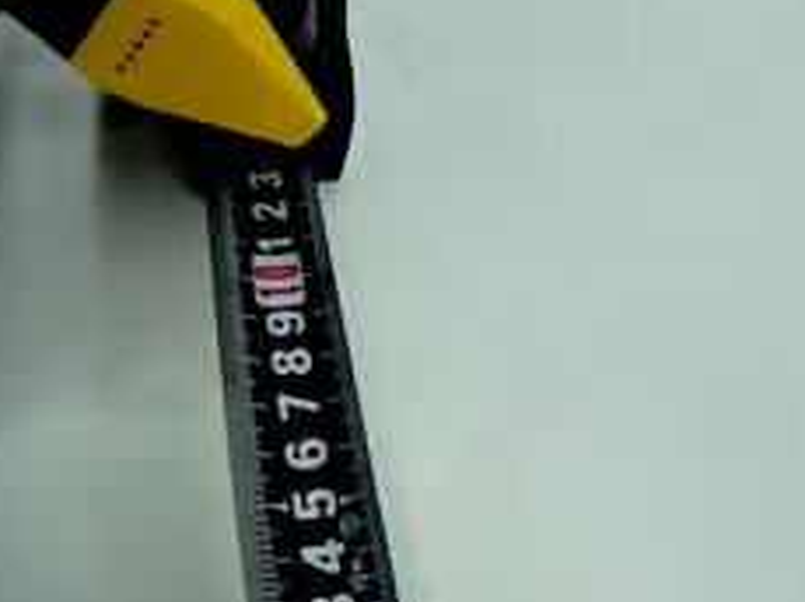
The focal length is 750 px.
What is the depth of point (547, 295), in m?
0.17
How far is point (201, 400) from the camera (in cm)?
15.6
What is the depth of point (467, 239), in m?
0.17
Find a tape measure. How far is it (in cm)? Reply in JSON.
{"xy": [316, 547], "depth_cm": 12.5}
